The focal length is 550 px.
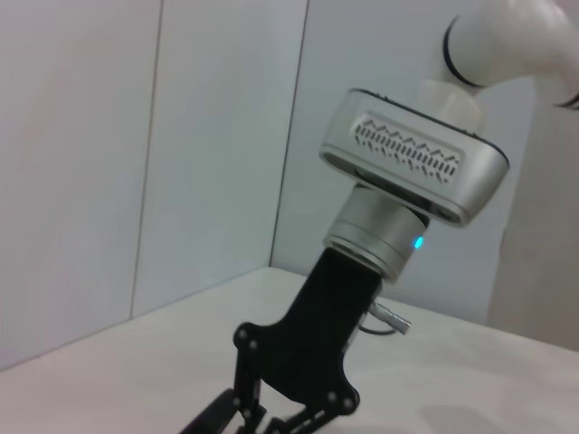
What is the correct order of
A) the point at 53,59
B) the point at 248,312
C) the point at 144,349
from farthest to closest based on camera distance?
the point at 248,312
the point at 144,349
the point at 53,59

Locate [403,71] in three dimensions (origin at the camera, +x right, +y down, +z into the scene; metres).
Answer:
(0.197, -0.244, 0.915)

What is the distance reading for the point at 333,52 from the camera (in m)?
0.95

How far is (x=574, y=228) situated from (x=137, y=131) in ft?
3.69

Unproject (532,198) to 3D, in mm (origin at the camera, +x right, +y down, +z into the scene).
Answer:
(606, -51, 1356)

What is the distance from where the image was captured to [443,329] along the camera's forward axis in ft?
2.81

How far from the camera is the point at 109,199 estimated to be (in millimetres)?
618

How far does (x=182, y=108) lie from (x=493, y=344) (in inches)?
22.24

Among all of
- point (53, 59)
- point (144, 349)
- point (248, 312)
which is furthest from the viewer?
point (248, 312)

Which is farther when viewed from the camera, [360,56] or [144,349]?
[360,56]

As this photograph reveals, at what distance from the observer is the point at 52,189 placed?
0.54 m

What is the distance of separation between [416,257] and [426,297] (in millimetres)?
72

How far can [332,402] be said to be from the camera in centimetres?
37.2

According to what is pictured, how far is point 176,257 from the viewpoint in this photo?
0.77 meters

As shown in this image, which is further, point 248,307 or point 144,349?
point 248,307

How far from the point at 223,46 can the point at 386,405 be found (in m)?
0.50

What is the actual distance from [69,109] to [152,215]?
0.633 ft

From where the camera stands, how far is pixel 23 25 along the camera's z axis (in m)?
0.47

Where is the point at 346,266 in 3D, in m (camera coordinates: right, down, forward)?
(0.044, 0.033, 0.386)

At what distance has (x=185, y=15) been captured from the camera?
2.177 ft

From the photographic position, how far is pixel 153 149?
66.6 centimetres

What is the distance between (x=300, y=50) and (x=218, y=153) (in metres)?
0.29

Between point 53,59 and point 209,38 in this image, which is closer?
point 53,59
